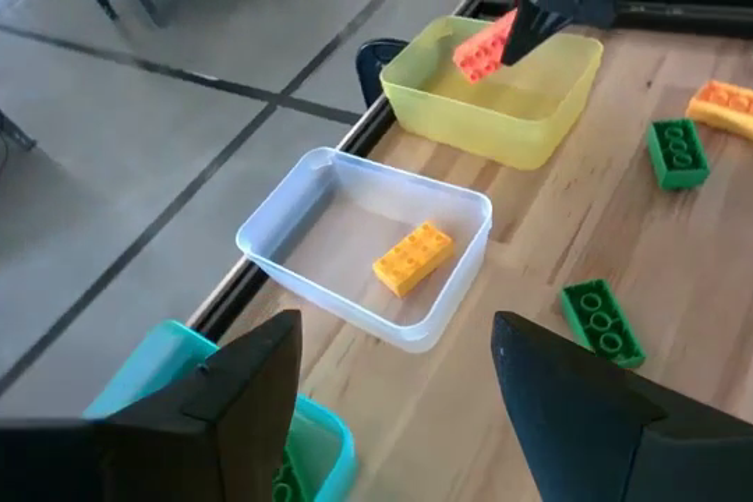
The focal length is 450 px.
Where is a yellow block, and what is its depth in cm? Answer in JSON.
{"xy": [413, 258], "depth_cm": 37.8}
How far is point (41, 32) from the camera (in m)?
3.466
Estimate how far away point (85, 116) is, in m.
2.572
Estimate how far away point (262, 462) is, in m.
0.077
